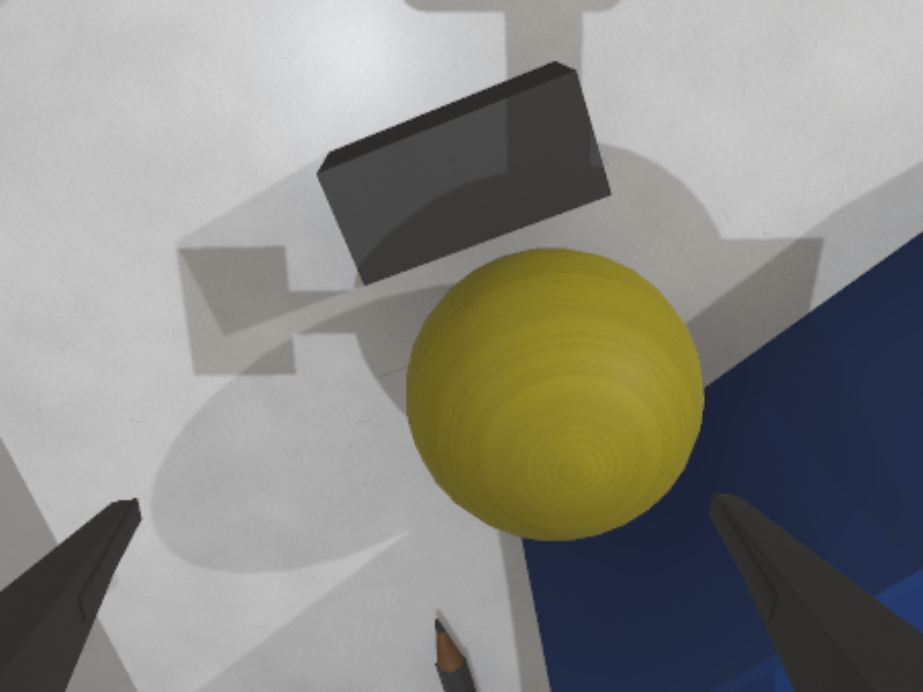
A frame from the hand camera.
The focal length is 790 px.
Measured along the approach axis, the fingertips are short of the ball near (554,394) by 3.0 centimetres.
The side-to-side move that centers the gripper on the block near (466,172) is 0.9 centimetres right.
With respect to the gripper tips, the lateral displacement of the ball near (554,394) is 2.5 centimetres right.
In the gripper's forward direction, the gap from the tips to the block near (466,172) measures 6.6 centimetres.
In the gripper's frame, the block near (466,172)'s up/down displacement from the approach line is 3.9 centimetres up.
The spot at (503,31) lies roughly 11.6 centimetres from the fingertips.
